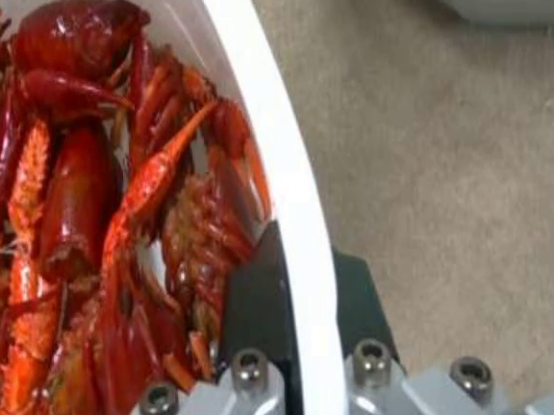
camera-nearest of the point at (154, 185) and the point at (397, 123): The point at (154, 185).
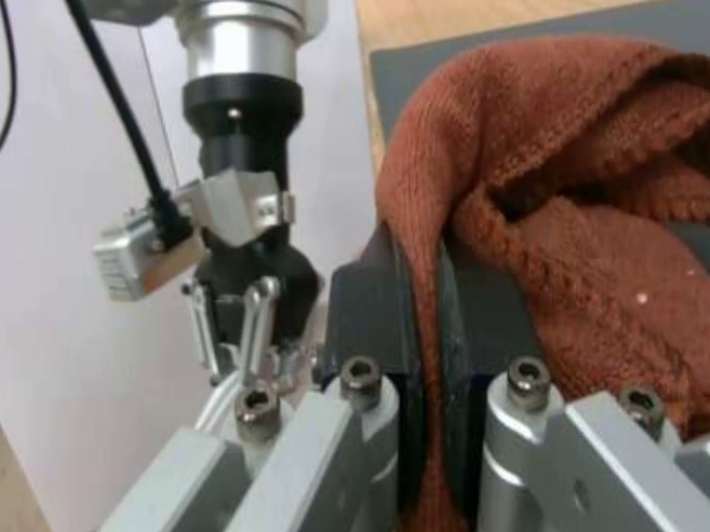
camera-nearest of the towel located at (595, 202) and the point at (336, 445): The point at (336, 445).
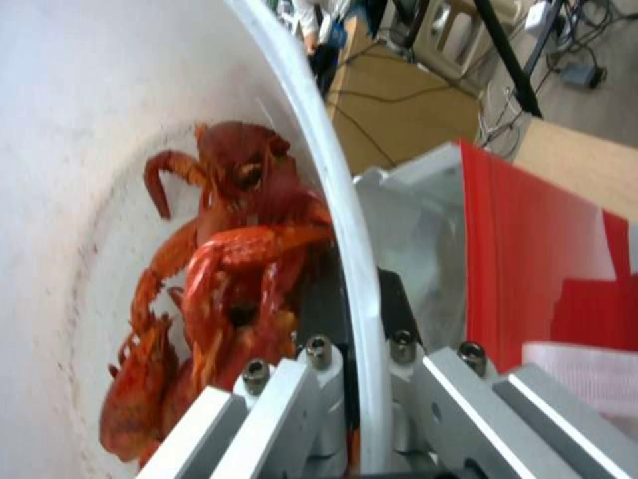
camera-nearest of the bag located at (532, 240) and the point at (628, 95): The bag located at (532, 240).
